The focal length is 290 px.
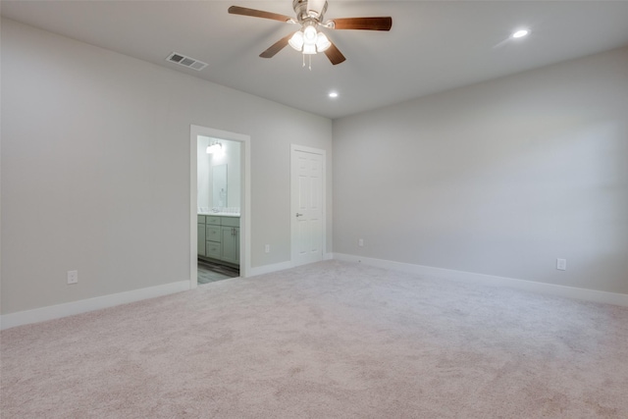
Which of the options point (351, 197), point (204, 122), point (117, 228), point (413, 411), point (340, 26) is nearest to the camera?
point (413, 411)

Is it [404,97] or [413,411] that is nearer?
[413,411]

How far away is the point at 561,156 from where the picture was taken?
133 inches

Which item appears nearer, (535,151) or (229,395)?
(229,395)

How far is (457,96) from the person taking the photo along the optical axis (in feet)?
13.6

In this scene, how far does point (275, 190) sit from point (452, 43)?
3.02 m

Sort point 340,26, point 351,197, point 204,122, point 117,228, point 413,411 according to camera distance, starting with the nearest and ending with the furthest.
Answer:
1. point 413,411
2. point 340,26
3. point 117,228
4. point 204,122
5. point 351,197

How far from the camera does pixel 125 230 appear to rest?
10.4 ft

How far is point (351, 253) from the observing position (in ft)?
17.8

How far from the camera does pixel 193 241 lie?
146 inches

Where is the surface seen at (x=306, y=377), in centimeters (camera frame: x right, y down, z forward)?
(-5, 105, 182)

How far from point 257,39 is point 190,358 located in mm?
2835

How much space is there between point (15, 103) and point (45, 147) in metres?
0.41

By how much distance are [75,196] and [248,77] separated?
7.66ft

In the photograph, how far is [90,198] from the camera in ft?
9.68

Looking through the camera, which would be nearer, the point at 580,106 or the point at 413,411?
the point at 413,411

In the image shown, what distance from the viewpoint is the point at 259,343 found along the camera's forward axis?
224 centimetres

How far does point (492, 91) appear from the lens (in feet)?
12.6

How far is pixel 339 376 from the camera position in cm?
182

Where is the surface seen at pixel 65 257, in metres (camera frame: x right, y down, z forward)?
(-2.40, 0.46, 2.81)

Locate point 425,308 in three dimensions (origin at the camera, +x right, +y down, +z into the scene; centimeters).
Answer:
(115, 102, 301)

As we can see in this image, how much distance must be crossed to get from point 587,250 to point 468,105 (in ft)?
7.38

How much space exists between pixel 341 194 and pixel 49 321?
435 centimetres
